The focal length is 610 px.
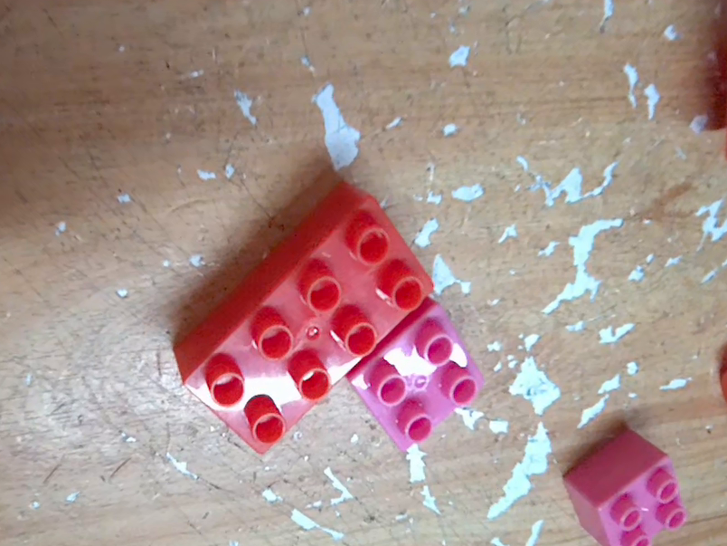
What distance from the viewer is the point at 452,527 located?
220 mm

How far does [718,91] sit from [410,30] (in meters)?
0.106

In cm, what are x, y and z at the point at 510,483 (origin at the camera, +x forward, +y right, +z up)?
(22.6, 5.3, -7.3)

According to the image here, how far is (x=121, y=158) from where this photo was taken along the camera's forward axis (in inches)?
5.57

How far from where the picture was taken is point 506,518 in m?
0.230

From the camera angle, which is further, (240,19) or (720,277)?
(720,277)

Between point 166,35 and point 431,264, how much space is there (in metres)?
0.092

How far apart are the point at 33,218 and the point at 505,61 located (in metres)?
0.127

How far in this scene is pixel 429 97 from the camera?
0.170 m

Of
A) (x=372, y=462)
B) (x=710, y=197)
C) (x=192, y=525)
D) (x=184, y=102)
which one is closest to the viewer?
(x=184, y=102)

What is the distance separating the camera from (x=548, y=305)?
20.7cm

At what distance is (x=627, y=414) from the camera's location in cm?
23.9

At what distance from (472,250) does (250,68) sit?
0.267 ft

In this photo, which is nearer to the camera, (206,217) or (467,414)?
(206,217)

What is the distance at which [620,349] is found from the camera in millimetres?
227

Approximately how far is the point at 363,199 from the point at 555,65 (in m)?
0.071

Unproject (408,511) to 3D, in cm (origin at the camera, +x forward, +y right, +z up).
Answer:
(21.0, 1.5, -7.9)

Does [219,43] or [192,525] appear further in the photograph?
[192,525]

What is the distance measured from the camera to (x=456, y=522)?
220 mm

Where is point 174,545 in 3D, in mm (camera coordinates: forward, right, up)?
(175, -59, -79)

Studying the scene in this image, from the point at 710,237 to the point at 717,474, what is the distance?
4.17 inches

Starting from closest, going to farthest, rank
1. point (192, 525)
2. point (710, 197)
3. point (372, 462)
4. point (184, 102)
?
point (184, 102), point (192, 525), point (372, 462), point (710, 197)

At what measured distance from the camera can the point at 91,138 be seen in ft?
0.452
